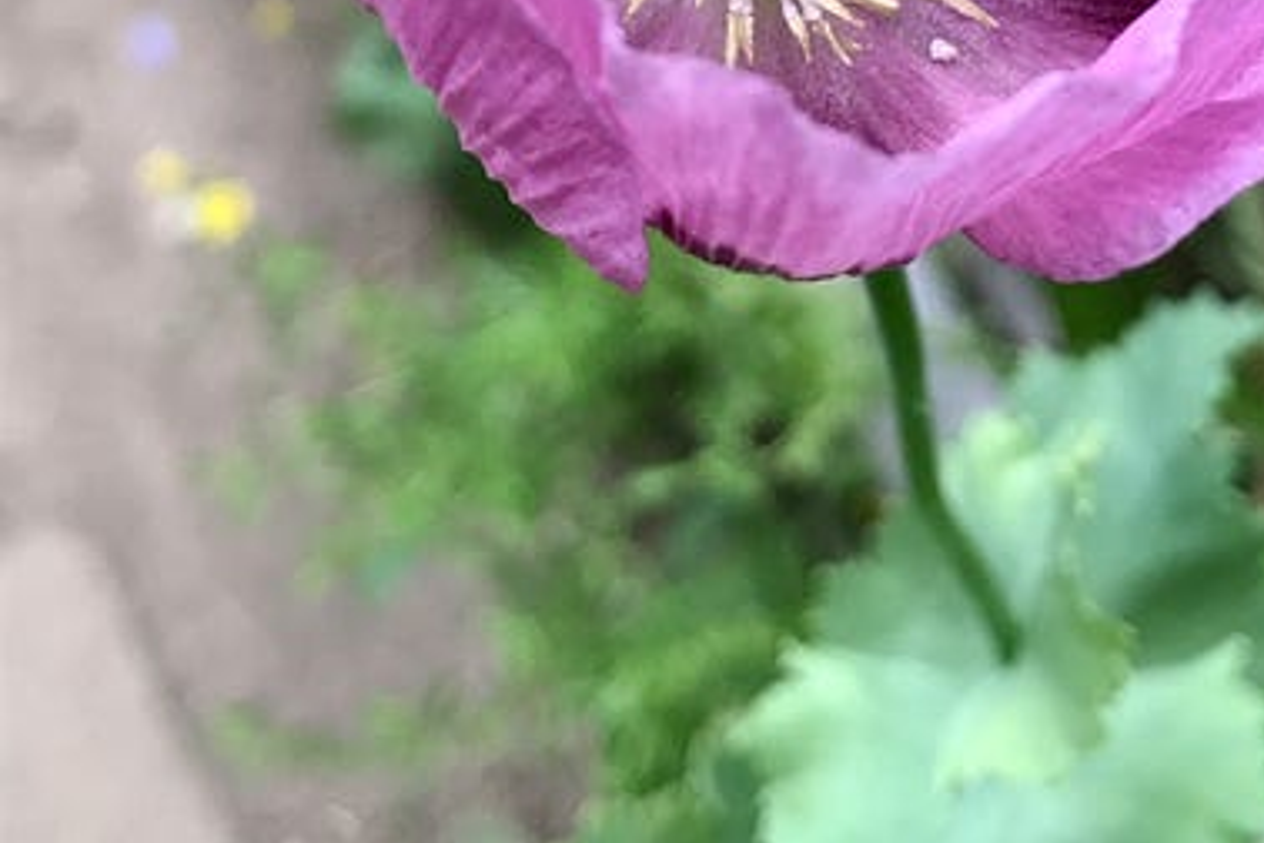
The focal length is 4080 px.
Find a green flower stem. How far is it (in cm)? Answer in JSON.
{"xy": [924, 456], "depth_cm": 27.3}
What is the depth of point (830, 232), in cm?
21.0
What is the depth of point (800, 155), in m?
0.205
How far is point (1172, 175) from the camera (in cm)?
21.9
